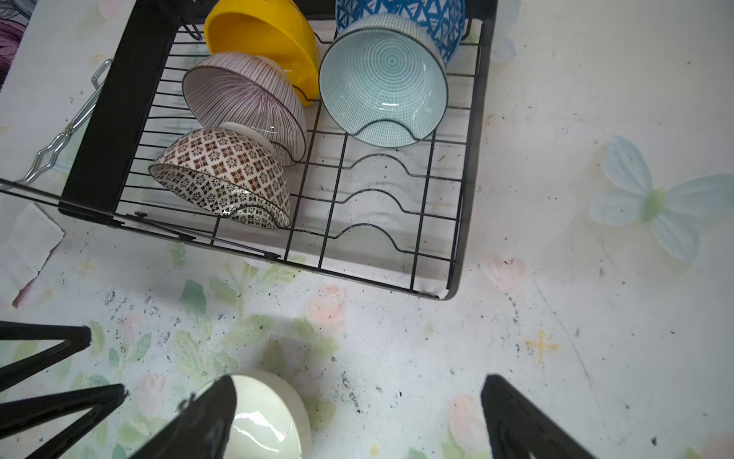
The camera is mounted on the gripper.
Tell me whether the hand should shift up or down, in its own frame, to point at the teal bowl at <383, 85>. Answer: Up.
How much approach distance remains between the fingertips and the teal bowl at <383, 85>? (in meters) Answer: Around 0.237 m.
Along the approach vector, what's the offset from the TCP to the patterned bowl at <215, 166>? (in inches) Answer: Around 5.0 in.
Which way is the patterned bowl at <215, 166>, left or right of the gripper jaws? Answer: Left.
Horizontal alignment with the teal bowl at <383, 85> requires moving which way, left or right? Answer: Right.
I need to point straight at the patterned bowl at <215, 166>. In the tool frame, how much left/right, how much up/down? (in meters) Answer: 0.102 m left, 0.051 m up.
